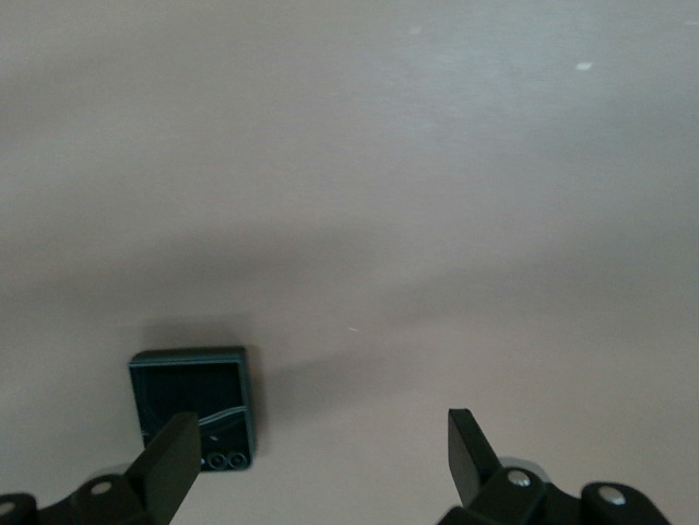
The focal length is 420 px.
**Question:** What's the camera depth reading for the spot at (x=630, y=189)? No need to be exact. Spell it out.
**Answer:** two hundred fifty-five millimetres

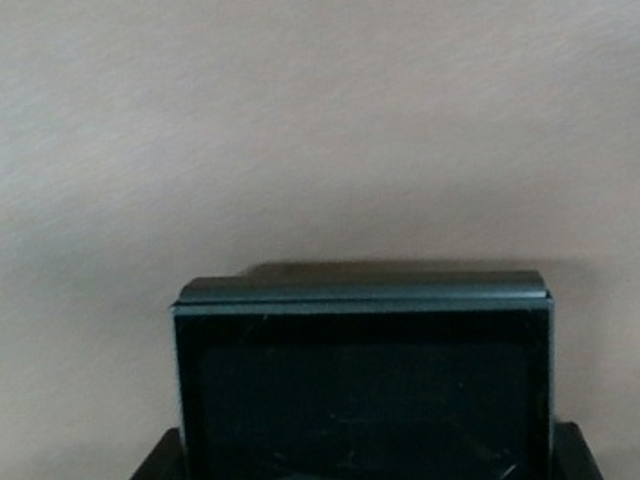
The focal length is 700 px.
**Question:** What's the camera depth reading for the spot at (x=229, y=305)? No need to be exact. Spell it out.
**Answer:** one hundred thirty-one millimetres

